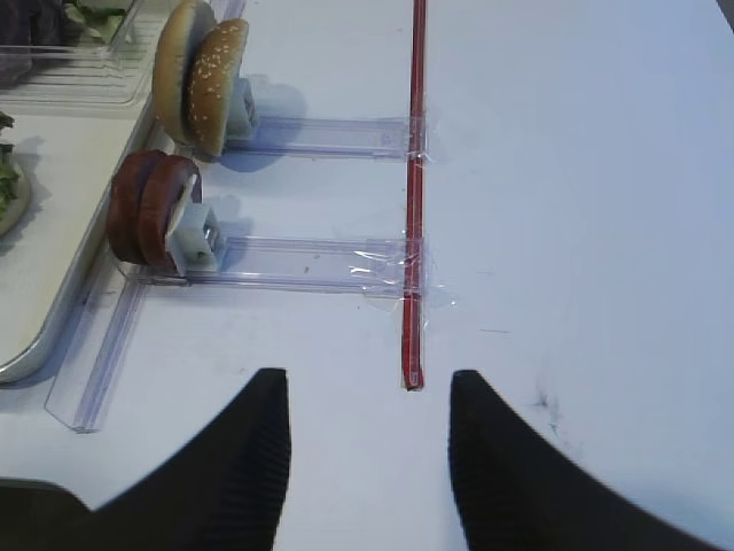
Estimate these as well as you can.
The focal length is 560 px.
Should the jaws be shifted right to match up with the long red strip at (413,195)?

yes

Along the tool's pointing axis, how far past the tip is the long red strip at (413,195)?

0.268 m

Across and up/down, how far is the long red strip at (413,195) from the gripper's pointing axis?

0.031 m right, 0.026 m down

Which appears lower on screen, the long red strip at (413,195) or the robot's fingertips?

the robot's fingertips

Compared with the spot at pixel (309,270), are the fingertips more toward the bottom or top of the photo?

bottom

